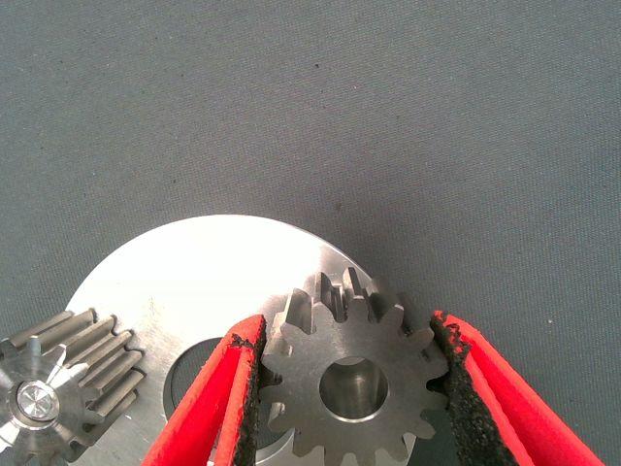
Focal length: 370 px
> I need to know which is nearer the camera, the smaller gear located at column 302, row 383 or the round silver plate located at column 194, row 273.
Pretty sure it's the smaller gear.
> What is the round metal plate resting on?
The round metal plate is on a dark grey fabric-like surface.
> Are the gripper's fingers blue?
No, they're red and black.
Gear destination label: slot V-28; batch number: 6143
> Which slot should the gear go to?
Slot V-28
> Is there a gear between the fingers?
Yes, there is.
